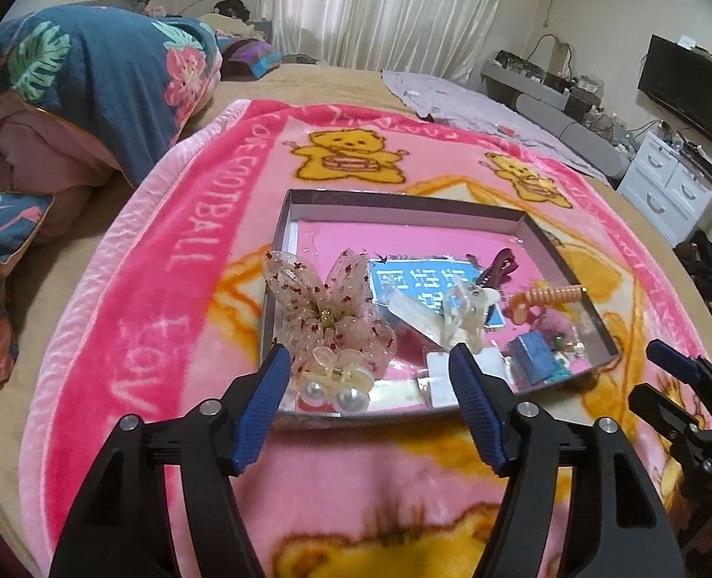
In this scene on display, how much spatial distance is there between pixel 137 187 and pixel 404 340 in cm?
36.0

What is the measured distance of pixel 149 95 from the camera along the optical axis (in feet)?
0.814

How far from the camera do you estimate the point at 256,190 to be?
0.348 m

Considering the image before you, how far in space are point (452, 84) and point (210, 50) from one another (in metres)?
1.497

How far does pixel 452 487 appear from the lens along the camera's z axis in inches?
6.06

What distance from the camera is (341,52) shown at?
6.358 feet

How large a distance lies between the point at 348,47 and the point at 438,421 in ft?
8.945

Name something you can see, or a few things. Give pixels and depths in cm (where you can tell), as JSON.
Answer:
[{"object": "blue printed card", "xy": [417, 283], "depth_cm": 27.0}, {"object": "sheer red-speckled organza bow", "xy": [327, 308], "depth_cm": 20.0}, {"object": "shallow grey cardboard tray", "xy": [397, 196], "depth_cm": 31.5}, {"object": "pink bear-print fleece blanket", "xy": [185, 269], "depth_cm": 25.1}, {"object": "pearl-and-cream-petal hair clip", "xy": [337, 380], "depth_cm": 18.0}, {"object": "folded navy floral quilt", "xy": [102, 80]}]

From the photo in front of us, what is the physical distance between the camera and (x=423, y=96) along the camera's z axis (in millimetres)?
876

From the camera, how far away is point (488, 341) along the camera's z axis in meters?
0.238

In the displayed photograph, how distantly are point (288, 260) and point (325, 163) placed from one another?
0.875ft

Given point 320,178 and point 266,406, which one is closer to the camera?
point 266,406

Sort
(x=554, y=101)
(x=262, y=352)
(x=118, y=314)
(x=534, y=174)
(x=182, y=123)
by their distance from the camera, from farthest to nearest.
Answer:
(x=554, y=101) > (x=534, y=174) > (x=182, y=123) > (x=118, y=314) > (x=262, y=352)

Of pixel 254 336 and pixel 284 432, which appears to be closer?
pixel 284 432

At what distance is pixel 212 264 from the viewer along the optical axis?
260 millimetres

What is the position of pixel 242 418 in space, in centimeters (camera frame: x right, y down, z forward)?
(-3.1, 3.6, 7.2)

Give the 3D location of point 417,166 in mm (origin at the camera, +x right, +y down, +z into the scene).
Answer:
(100, -201, 452)

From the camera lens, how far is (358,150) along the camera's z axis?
463mm
